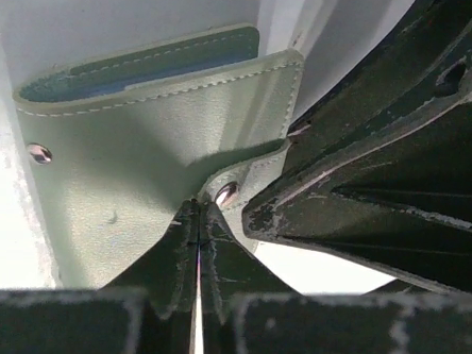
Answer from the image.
The side-to-side move that centers the gripper on the card holder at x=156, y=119 is 12 millimetres left.
To bring the tool in line with the small metal stud at x=40, y=154, nudge it left.
Counting only the direction the gripper points, the card holder is ahead of the jaw tips by 6 millimetres.
The camera sees the small metal stud at x=40, y=154 at a depth of 122 millimetres.
